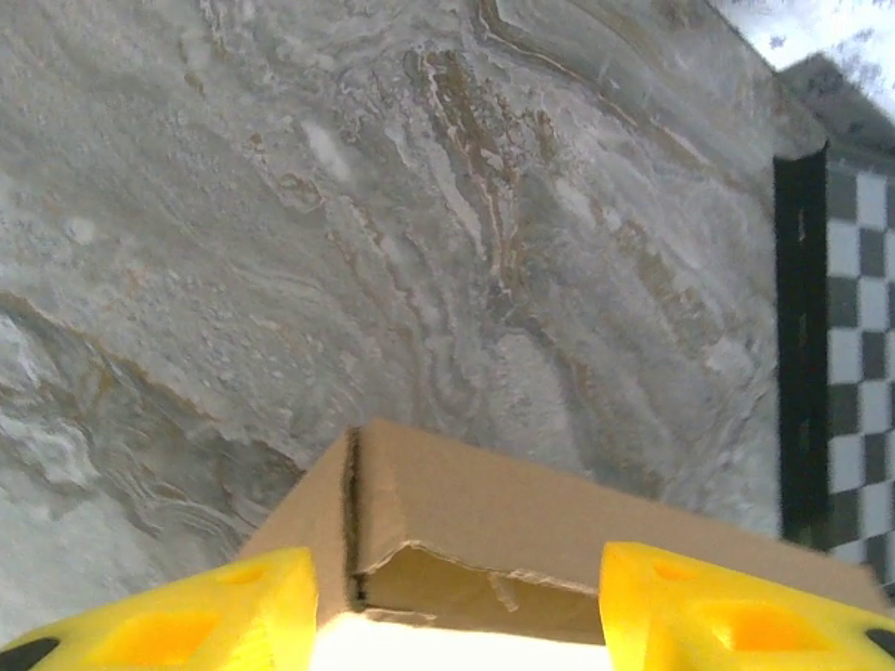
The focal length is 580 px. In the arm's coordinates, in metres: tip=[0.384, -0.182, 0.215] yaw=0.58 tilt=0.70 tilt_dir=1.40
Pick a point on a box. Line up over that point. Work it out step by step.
Box: at (457, 552)
Going straight down, the gripper lands at: (321, 500)
Gap right in the image ≈ 0.023 m
Gap up in the image ≈ -0.009 m
Image right, in the arm's axes = (cos(yaw), sin(yaw)) = (cos(0.58), sin(0.58)) = (0.836, 0.548)
Image up, in the arm's axes = (-sin(yaw), cos(yaw)) = (-0.548, 0.836)
Move = gap right × image right + gap up × image up = 0.023 × (0.836, 0.548) + (-0.009) × (-0.548, 0.836) = (0.024, 0.005) m
Goal = tip + move = (0.384, -0.182) + (0.024, 0.005) = (0.408, -0.177) m
Distance to move = √(0.024² + 0.005²) = 0.025 m
Lined up before moving (within 0.02 m)? 0.025 ≥ 0.02, so no
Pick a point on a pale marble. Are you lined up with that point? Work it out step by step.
Pale marble: at (263, 226)
Going straight down, the gripper lands at: (321, 500)
Gap right in the image ≈ 0.009 m, after correcting for the viewing angle (in raw pixels, the point is left of the landing spot)
Gap up in the image ≈ 0.105 m
Image right, in the arm's axes = (cos(yaw), sin(yaw)) = (cos(0.58), sin(0.58)) = (0.836, 0.548)
Image up, in the arm's axes = (-sin(yaw), cos(yaw)) = (-0.548, 0.836)
Move = gap right × image right + gap up × image up = 0.009 × (0.836, 0.548) + 0.105 × (-0.548, 0.836) = (-0.050, 0.093) m
Goal = tip + move = (0.384, -0.182) + (-0.050, 0.093) = (0.334, -0.089) m
Distance to move = √((-0.050)² + 0.093²) = 0.106 m
Lined up (within 0.02 m)? 0.106 ≥ 0.02, so no
